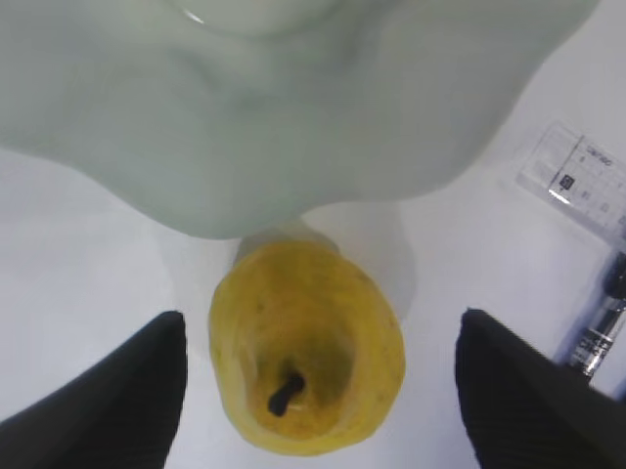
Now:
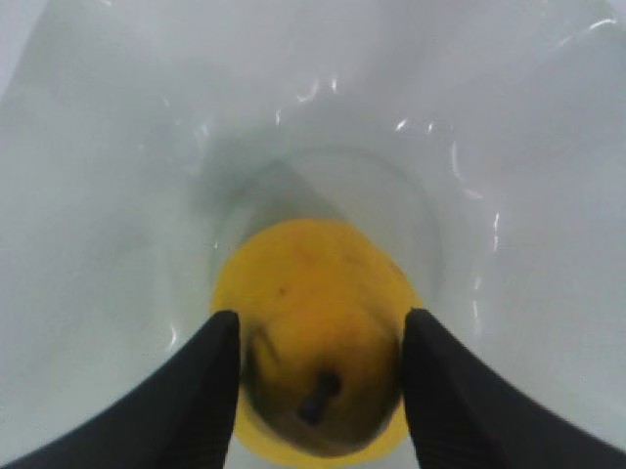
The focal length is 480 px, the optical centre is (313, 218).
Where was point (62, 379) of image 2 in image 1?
[24, 58]
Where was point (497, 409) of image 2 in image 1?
on the gripper
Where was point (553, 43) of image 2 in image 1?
out of view
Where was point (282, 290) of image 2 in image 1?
moved
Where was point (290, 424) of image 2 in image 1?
moved
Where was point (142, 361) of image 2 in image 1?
[88, 27]
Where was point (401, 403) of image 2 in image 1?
on the gripper
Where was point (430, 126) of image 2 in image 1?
out of view
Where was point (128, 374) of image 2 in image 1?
[80, 44]
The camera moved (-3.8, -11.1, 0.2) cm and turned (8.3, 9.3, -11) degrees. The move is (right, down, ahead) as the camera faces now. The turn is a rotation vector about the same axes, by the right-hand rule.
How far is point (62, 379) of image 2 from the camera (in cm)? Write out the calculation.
In image 1: (24, 58)
Lens distortion: small
Without the rotation = (24, 58) rotated by (-8.3, -9.3, 11) degrees = (-43, 56)
Shift in y = 56 - 379 = -323 px
Pixels from centre = 56 - 218 = -162 px
Depth = (focal length * move down - pixels from centre * move ahead) / shift = (480 * (-11.1) - (-162) * 0.2) / (-323) = (-5328 - (-32.4)) / (-323) = -5295.6 / (-323) = 16.4 cm
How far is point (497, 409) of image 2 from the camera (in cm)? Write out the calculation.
In image 1: it moves with the camera, so can't triangulate
Depth by eye ≈ 7.6 cm
